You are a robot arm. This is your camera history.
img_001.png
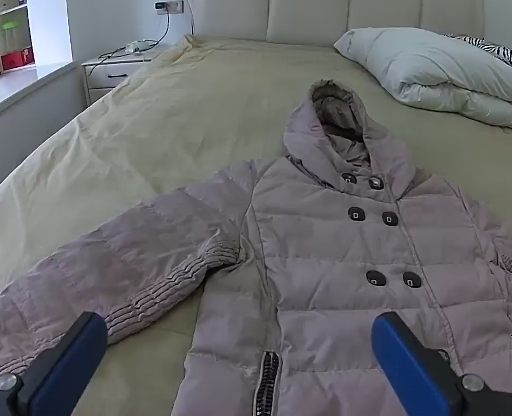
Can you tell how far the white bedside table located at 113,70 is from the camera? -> Approximately 1477 millimeters.
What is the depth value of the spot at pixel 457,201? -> Approximately 449 millimeters.
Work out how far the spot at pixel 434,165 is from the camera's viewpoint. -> Approximately 589 millimeters.
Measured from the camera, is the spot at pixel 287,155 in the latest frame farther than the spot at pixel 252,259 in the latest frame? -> Yes.
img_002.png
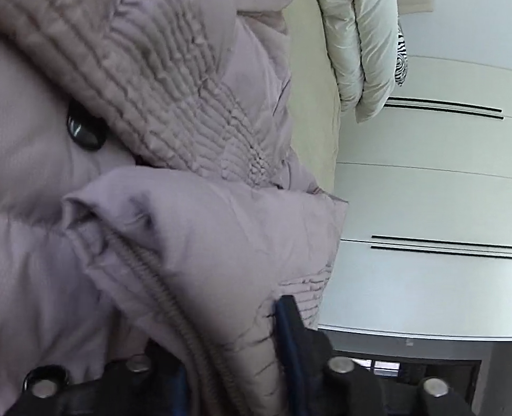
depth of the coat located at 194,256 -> Approximately 84 millimeters.
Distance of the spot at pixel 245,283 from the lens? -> Approximately 95 millimeters.
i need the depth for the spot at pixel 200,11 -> Approximately 135 millimeters.
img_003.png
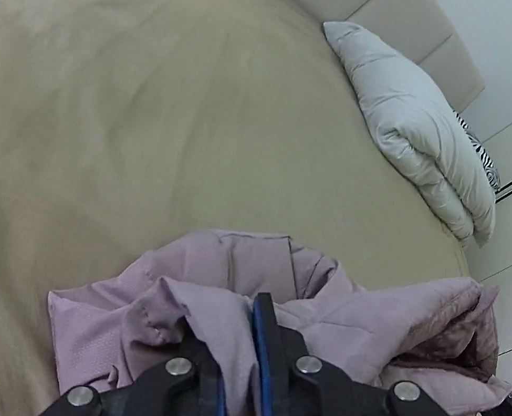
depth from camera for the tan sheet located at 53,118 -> Approximately 176 millimeters.
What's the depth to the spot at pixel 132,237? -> Approximately 184 millimeters.
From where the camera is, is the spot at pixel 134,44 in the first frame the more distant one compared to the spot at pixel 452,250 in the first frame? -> Yes.
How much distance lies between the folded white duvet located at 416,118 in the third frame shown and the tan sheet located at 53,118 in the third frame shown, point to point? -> Approximately 780 millimeters.
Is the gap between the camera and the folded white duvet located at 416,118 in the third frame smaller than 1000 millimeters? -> Yes.
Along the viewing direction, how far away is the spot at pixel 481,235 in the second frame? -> Approximately 1413 millimeters.
